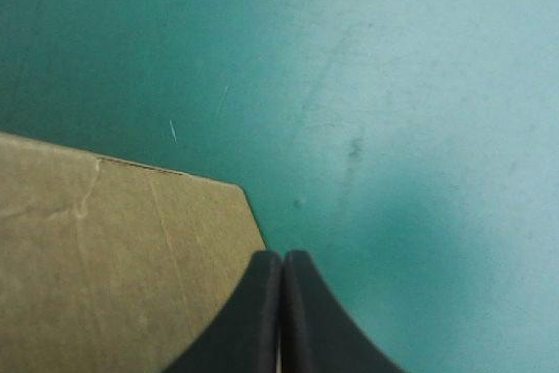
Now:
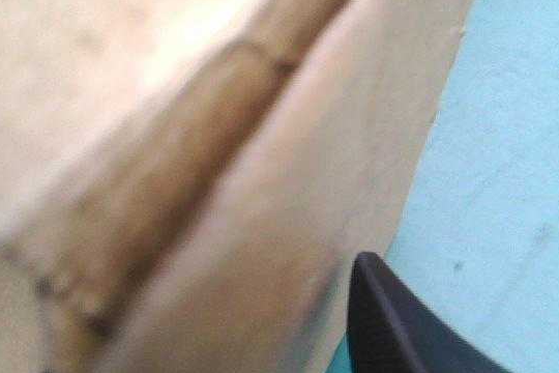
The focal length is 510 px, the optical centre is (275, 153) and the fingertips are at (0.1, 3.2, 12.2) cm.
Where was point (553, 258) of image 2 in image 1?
[368, 167]
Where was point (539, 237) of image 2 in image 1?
[353, 152]
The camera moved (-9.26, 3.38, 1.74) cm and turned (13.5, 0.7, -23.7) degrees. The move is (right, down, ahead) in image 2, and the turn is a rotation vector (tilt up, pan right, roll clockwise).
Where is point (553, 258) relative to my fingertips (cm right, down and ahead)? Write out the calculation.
In image 1: (368, 167)
Lens distortion: small
Corrected for the turn = (368, 167) rotated by (-13.5, -0.7, 23.7) degrees = (326, 324)
Disparity in x = 326 - 553 = -227 px
Pixels from centre = 326 - 275 = 51 px
Depth = (focal length * move right - pixels from centre * move ahead) / disparity = (510 * (-9.26) - 51 * 1.74) / (-227) = (-4722.6 - 88.74) / (-227) = -4811.34 / (-227) = 21.2 cm
Right of the camera: about 11.4 cm
Down from the camera: about 4.3 cm
Offset = (right, down, depth) - fingertips = (11.4, 4.3, 21.2) - (0.1, 3.2, 12.2) = (11.3, 1.1, 9.0) cm
Is that point where the fingertips would close? no
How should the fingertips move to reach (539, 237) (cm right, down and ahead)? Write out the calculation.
In image 1: (353, 152)
Lens distortion: small
Corrected for the turn = (353, 152) rotated by (-13.5, -0.7, 23.7) degrees = (318, 303)
Disparity in x = 318 - 539 = -221 px
Pixels from centre = 318 - 275 = 43 px
Depth = (focal length * move right - pixels from centre * move ahead) / disparity = (510 * (-9.26) - 43 * 1.74) / (-221) = (-4722.6 - 74.82) / (-221) = -4797.42 / (-221) = 21.7 cm
Right of the camera = (x - centre x) * depth / focal length = (539 - 275) * 21.7 / 510 = 11.2 cm
Down from the camera = (y - centre y) * depth / focal length = (237 - 153) * 21.7 / 510 = 3.6 cm
Offset = (right, down, depth) - fingertips = (11.2, 3.6, 21.7) - (0.1, 3.2, 12.2) = (11.1, 0.4, 9.5) cm
Is that point where the fingertips would close? no
